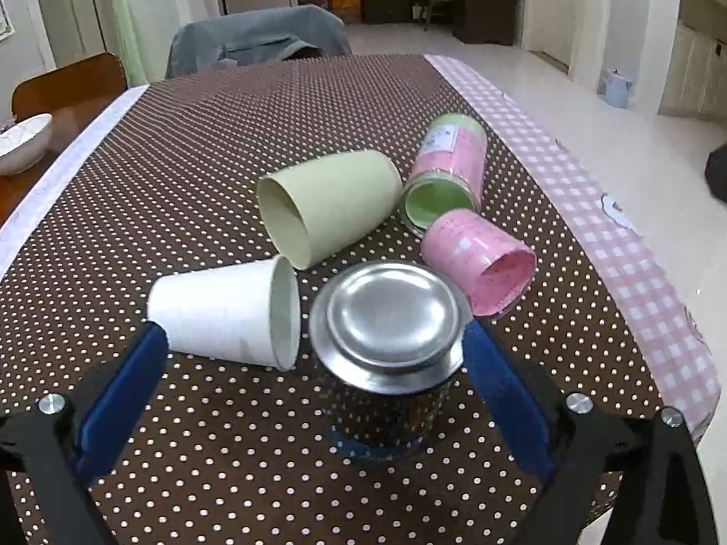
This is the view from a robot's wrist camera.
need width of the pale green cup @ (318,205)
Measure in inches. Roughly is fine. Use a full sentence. Edge to edge, the pale green cup @ (318,205) spans 3 inches.
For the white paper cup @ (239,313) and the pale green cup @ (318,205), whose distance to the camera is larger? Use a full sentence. Between the white paper cup @ (239,313) and the pale green cup @ (318,205), the greater distance from the camera belongs to the pale green cup.
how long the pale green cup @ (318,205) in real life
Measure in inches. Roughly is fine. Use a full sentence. The overall length of the pale green cup @ (318,205) works out to 5 inches.
